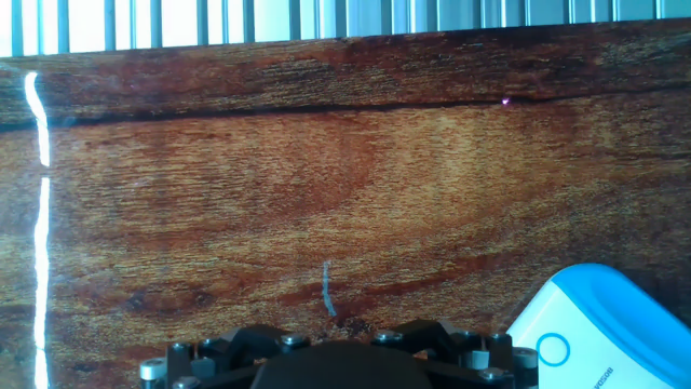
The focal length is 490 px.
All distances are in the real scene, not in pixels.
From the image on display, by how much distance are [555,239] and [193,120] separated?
1.082 ft

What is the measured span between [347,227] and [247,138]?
0.377 ft

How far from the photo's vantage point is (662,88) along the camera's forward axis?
429 mm

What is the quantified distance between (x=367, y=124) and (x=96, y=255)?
257 millimetres

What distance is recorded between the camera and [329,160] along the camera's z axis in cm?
42.2

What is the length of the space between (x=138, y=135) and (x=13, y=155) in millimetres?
107

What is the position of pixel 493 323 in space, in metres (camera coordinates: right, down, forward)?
(0.126, 0.116, 0.425)

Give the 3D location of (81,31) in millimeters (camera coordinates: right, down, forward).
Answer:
(-227, -134, 417)

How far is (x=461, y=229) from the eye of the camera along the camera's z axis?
42.5cm

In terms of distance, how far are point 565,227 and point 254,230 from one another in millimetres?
271

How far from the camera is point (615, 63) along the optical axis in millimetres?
429

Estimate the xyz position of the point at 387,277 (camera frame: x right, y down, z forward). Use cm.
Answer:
(3.3, 7.6, 42.4)

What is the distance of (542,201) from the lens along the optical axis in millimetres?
427

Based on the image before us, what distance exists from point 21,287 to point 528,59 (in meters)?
0.478

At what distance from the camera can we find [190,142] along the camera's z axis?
16.51 inches

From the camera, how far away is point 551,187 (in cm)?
42.7

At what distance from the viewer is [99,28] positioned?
0.417 metres

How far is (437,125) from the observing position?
1.393 ft
